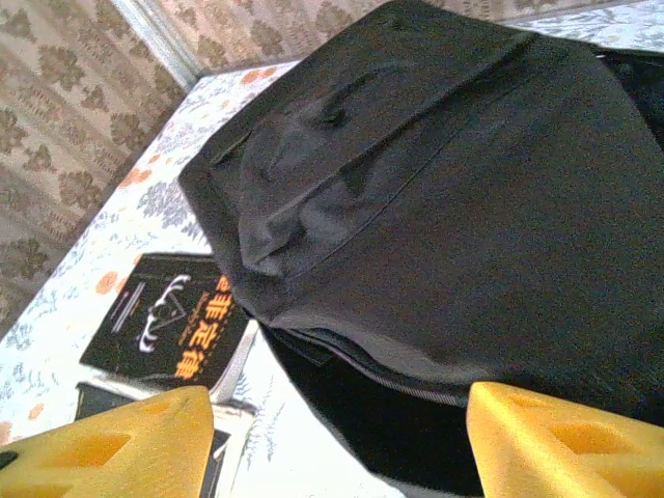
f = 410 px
In this picture, the book at x=171, y=316 is left of the gripper or right? -> left
Forward distance along the gripper's axis, fingertips to the book at x=171, y=316? -> 11.1 inches
